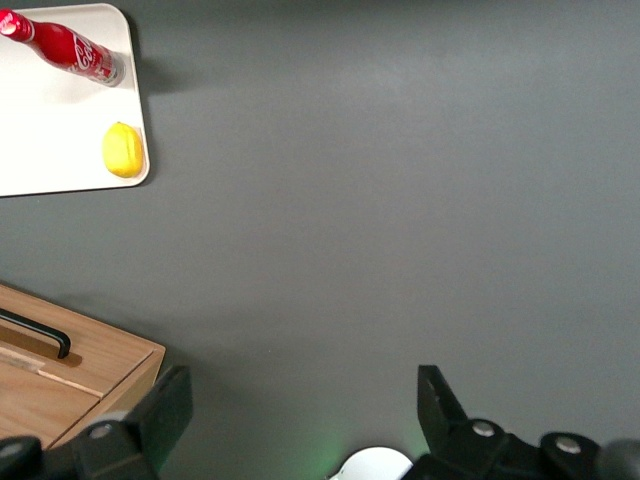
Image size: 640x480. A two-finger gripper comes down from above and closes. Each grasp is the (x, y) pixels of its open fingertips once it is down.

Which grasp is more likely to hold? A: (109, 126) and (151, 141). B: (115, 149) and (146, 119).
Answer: A

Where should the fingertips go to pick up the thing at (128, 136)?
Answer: [[100, 149], [154, 154]]

